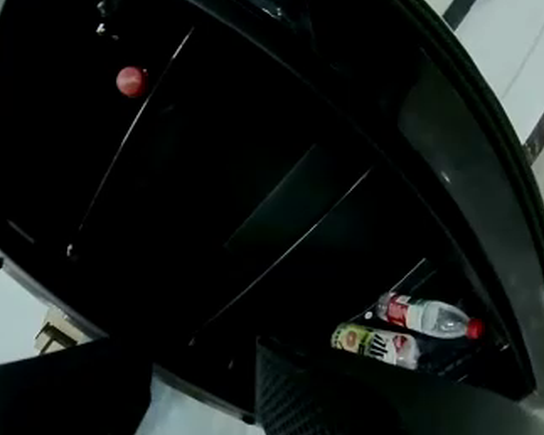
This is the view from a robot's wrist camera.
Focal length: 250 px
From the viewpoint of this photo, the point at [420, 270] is 0.590 m away.
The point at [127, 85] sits 0.201 m from the camera.
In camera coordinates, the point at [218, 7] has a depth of 0.130 m.
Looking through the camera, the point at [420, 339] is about 0.486 m away.
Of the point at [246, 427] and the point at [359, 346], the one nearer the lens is the point at [359, 346].
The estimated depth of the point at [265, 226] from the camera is 0.528 m.
